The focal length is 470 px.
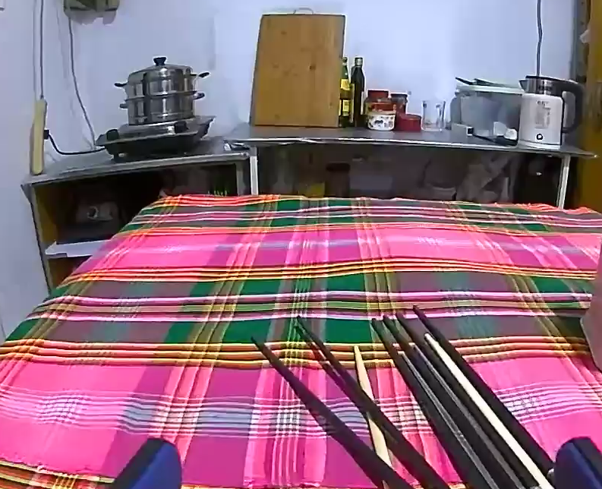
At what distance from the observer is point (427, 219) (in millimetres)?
598

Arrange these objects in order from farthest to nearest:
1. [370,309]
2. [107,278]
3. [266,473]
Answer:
[107,278]
[370,309]
[266,473]

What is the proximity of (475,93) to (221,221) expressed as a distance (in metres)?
1.239

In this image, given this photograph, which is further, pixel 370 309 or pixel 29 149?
pixel 29 149

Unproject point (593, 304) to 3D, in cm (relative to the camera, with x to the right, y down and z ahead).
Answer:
(23.6, 4.4, 32.5)

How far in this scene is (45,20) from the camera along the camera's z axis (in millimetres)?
1268

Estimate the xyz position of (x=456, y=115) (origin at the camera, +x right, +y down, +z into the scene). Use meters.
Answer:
(0.575, -0.505, 1.671)

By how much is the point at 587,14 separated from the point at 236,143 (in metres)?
1.353

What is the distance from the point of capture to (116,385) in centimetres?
28.5

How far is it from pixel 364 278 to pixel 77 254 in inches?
49.29

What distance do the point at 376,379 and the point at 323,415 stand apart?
0.050 metres

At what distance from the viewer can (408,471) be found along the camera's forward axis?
211mm

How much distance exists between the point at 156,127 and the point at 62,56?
0.542m

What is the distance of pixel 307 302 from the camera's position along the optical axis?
1.268 feet

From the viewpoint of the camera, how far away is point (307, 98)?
5.344 ft

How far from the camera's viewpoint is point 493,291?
0.391 m

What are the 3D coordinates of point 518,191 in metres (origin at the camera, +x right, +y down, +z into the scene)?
(0.818, -0.221, 1.647)

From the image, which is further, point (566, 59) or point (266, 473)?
point (566, 59)

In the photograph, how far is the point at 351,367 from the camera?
300 mm

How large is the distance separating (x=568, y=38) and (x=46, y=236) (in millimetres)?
2100

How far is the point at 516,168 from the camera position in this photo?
1.599 metres

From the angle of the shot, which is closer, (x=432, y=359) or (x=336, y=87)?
(x=432, y=359)

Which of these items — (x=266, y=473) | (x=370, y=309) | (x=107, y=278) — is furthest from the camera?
(x=107, y=278)
